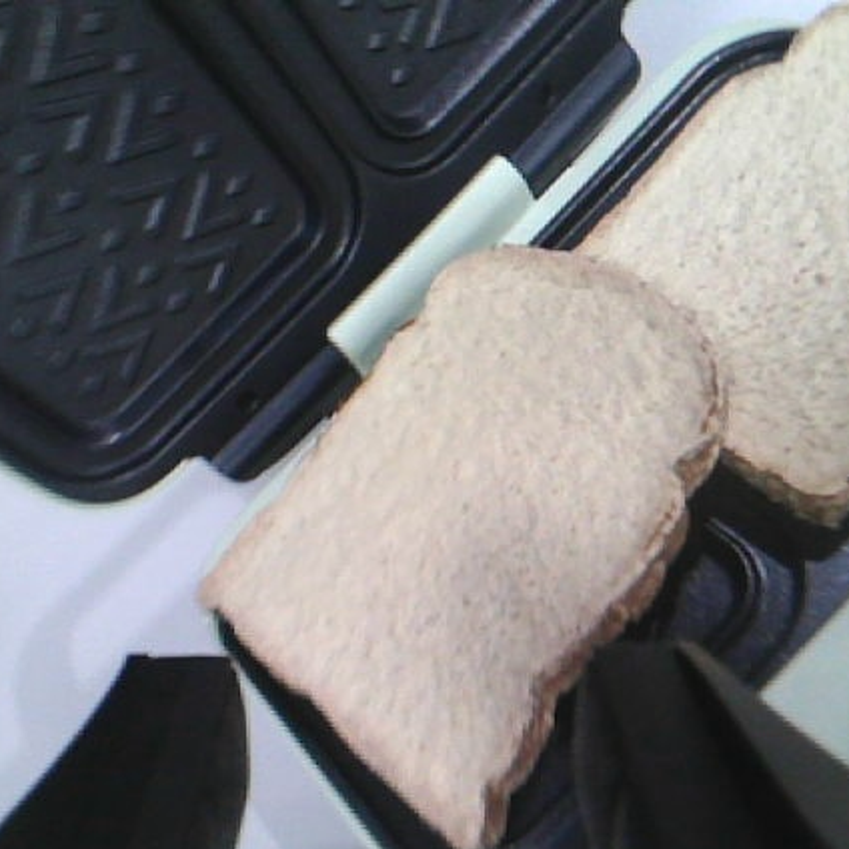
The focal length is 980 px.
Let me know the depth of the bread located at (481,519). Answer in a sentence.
Relative to the camera, the bread located at (481,519) sits at a depth of 24.6 cm.
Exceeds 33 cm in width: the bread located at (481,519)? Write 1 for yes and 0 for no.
0
